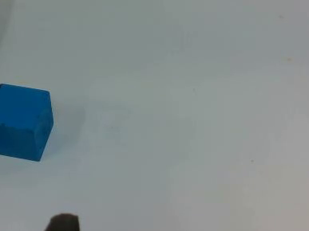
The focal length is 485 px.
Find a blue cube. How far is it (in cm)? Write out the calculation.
Pixel: (17, 122)
Endpoints: (11, 156), (23, 87)
Size in the image = sqrt((23 - 11)**2 + (156 - 87)**2) = 70 px
True size ~ 6.7 cm
Depth = focal length * true size / size in the image = 485 * 6.7 / 70 = 46.4 cm
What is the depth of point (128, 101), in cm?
51.5
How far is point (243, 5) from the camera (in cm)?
61.7
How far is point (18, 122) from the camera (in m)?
0.43
